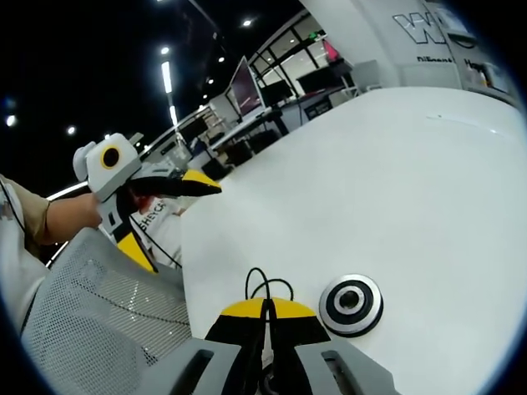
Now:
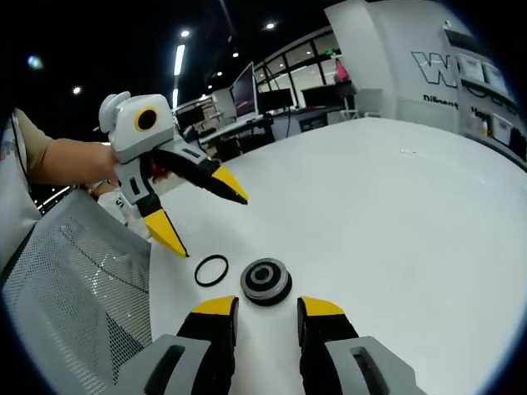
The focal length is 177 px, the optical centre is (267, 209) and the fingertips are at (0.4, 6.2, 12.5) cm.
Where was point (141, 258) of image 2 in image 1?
[175, 290]
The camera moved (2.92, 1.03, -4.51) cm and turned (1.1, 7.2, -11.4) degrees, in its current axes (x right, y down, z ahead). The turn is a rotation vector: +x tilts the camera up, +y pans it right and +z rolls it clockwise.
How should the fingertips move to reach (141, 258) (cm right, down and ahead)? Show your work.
Same point in image 1: (175, 290)
Lens distortion: noticeable, but triangulation still works here
With the camera's turn undone = (175, 290) rotated by (-1.1, -7.2, 11.4) degrees = (127, 277)
Disparity in y = 277 - 258 = 19 px
Pixels from centre = 277 - 209 = 68 px
Depth = (focal length × move down - pixels from centre × move ahead) / disparity = (177 × 1.03 - 68 × (-4.51)) / 19 = (182.31 - (-306.68)) / 19 = 488.99 / 19 = 25.7 cm
Right of the camera ≈ -23.3 cm
Down from the camera ≈ 9.0 cm
From the fingertips = (right, down, depth) - fingertips = (-23.3, 9.0, 25.7) - (0.4, 6.2, 12.5) = (-23.7, 2.8, 13.2) cm
Between the fingers? no
